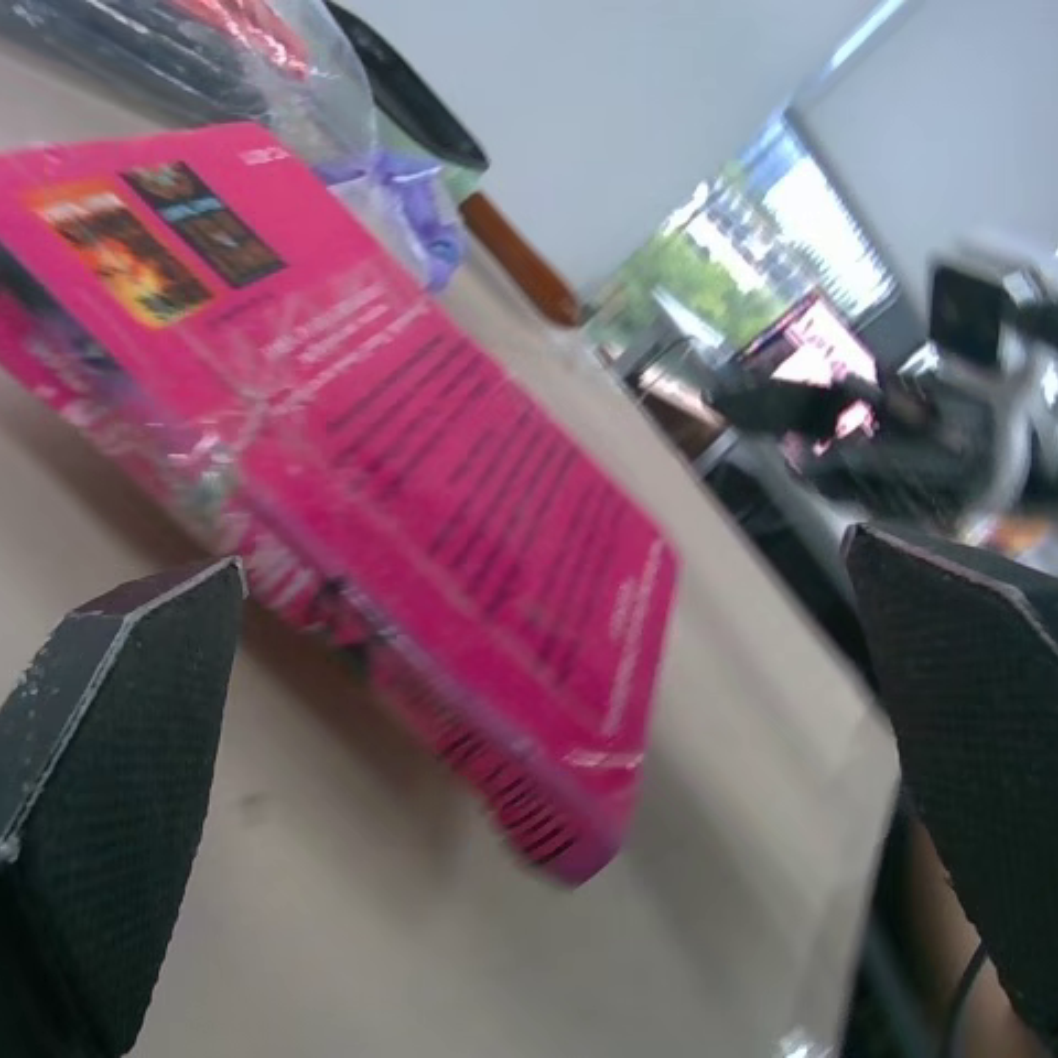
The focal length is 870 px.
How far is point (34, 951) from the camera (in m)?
0.059
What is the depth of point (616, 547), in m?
0.282
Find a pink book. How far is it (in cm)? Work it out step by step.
Location: (175, 285)
Edge pixels: (25, 149), (646, 727)
Size in pixels = √((646 - 25)² + (727 - 149)²) = 848 px
Physical size ≈ 20.6 cm
Distance from the camera = focal length · physical size / size in pixels = 870 · 20.6 / 848 = 21.1 cm
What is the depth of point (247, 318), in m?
0.217
